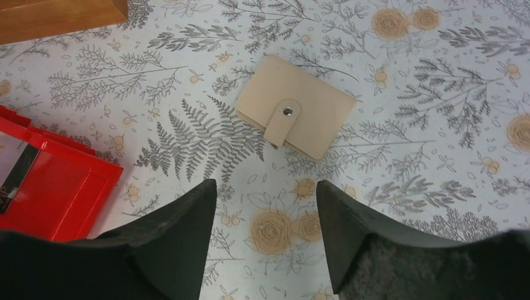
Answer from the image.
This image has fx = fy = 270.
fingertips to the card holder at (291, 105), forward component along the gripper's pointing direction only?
129mm
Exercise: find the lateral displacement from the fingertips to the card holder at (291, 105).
25mm to the right
